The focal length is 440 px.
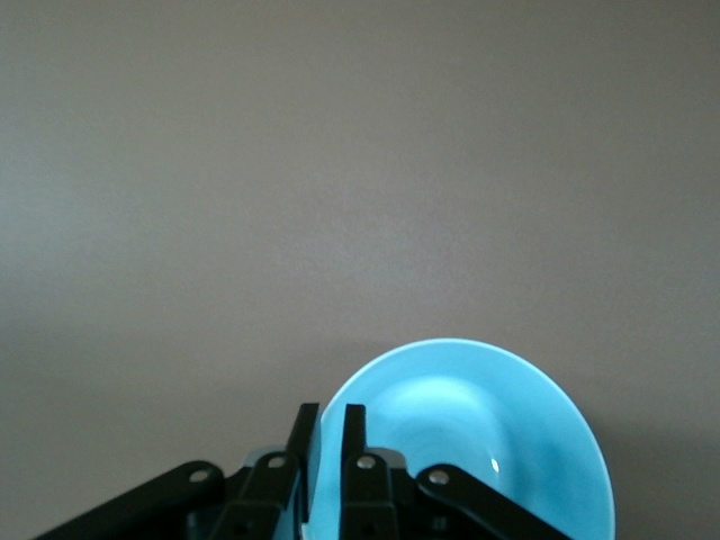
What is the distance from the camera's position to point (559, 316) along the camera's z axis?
0.23 metres

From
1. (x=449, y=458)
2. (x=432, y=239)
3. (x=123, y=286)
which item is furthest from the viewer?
(x=123, y=286)

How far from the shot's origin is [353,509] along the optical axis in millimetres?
92

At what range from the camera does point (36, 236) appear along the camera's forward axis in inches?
11.61

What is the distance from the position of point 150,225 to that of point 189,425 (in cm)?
12.9

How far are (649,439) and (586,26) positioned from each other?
23.0 cm

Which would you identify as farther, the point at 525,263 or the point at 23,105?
the point at 23,105

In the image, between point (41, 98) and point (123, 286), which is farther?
point (41, 98)

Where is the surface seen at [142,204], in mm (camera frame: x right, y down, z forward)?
(-145, -44, 285)

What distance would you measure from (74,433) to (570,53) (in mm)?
378

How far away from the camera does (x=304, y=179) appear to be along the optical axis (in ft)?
0.88

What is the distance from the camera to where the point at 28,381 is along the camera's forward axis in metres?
0.28

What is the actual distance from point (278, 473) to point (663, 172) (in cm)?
24.4

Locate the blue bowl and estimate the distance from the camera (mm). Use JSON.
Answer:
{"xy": [478, 440], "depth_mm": 217}

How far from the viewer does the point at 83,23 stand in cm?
31.4

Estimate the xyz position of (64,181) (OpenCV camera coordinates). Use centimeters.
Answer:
(-20.6, -6.2, 29.7)

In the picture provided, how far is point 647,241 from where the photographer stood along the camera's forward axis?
0.23m

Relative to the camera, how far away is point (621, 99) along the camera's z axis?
242 millimetres
